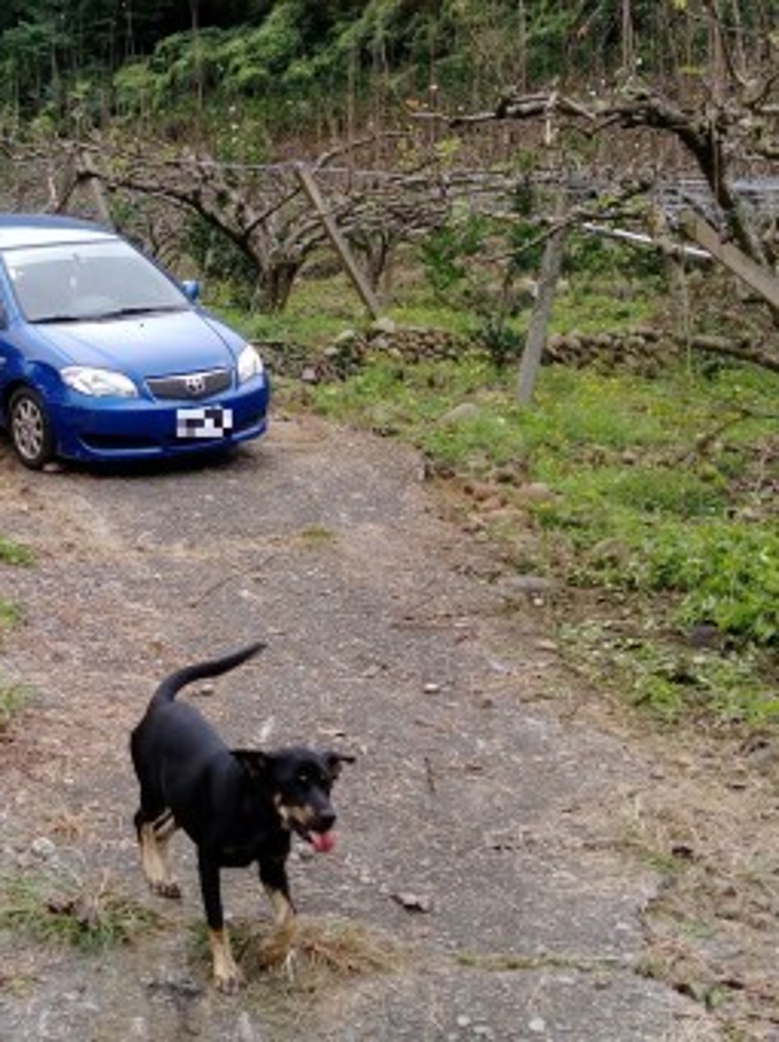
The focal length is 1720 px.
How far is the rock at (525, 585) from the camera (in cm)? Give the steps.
Edge pixels: (500, 583), (557, 586)
True size: about 31.5 cm
Size in the image = sqrt((557 - 500)^2 + (586 - 583)^2) = 57 px
Distance from the camera = focal length * true size / size in the image = 1720 * 31.5 / 57 = 950.5 cm
